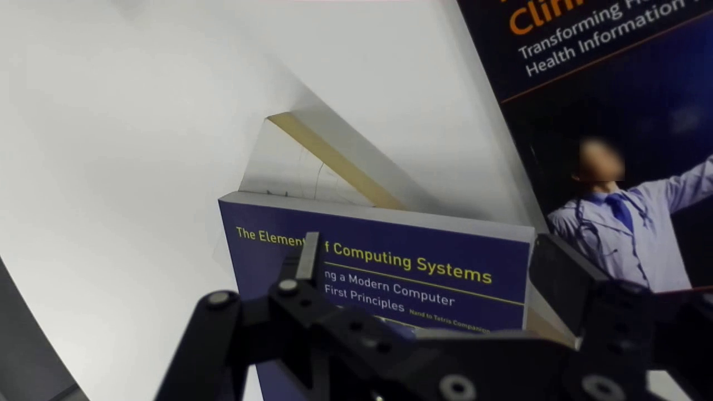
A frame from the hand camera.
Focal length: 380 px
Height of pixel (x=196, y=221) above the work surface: 0.000 m
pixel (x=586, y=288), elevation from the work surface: 0.086 m
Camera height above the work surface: 0.213 m
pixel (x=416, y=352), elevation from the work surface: 0.151 m
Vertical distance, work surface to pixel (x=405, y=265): 0.037 m
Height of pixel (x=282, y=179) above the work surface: 0.019 m
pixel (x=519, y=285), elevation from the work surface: 0.036 m
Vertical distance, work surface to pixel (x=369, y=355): 0.156 m
